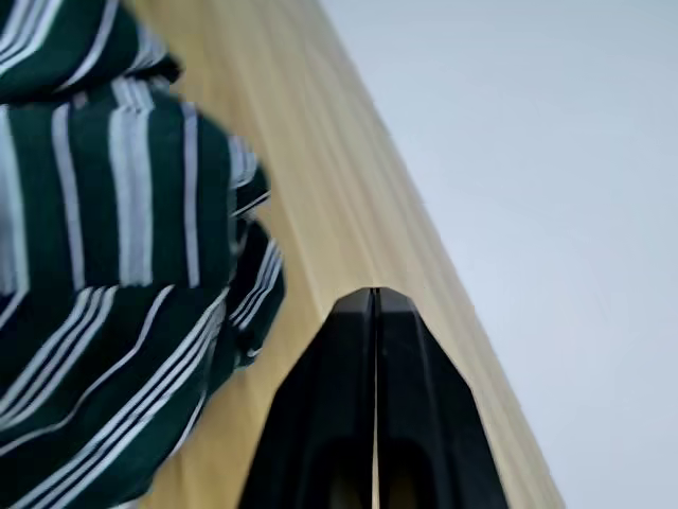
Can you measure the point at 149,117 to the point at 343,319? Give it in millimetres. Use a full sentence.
The segment joining the point at 149,117 and the point at 343,319 has a length of 153 mm.
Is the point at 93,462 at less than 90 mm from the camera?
Nope.
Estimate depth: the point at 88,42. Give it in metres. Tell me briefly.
The depth of the point at 88,42 is 0.162 m.
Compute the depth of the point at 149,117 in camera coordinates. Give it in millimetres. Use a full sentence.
The estimated depth of the point at 149,117 from the camera is 157 mm.
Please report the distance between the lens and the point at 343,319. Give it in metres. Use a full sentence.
In this image, the depth of the point at 343,319 is roughly 0.072 m.
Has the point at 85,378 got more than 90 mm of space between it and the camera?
Yep.
